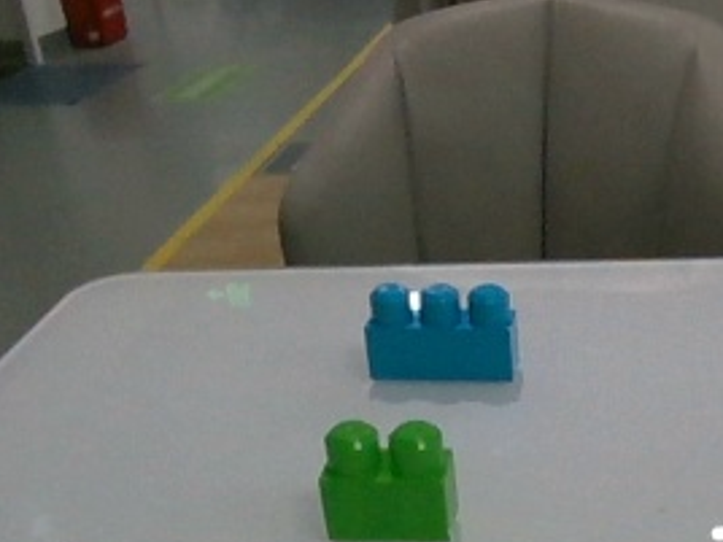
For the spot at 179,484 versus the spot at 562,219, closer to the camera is the spot at 179,484.
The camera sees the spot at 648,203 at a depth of 1021mm.
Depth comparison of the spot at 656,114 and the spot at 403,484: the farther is the spot at 656,114.
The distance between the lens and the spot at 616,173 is 1029mm.
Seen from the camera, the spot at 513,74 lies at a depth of 1054mm.
